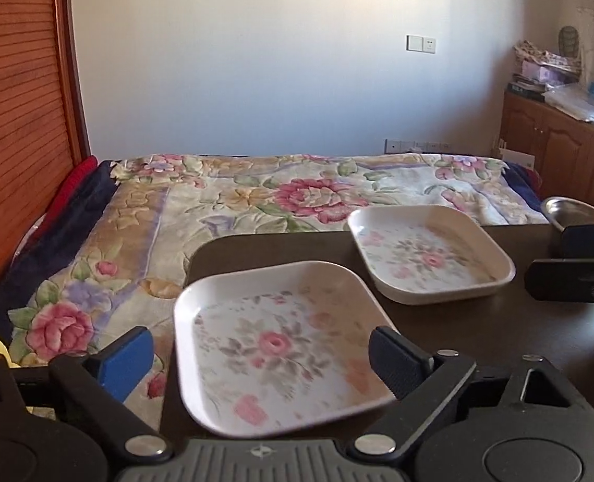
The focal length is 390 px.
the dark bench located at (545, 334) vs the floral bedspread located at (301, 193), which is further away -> the floral bedspread
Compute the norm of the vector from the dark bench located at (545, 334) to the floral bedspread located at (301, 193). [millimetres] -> Roughly 882 mm.
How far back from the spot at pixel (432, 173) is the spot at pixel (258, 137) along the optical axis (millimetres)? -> by 740 mm
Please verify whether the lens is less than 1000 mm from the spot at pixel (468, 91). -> no
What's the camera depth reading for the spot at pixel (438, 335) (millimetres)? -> 278 mm or so.
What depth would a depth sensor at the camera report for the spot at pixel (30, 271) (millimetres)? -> Looks like 612 mm.
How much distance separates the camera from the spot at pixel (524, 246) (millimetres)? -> It's roughly 392 mm from the lens.
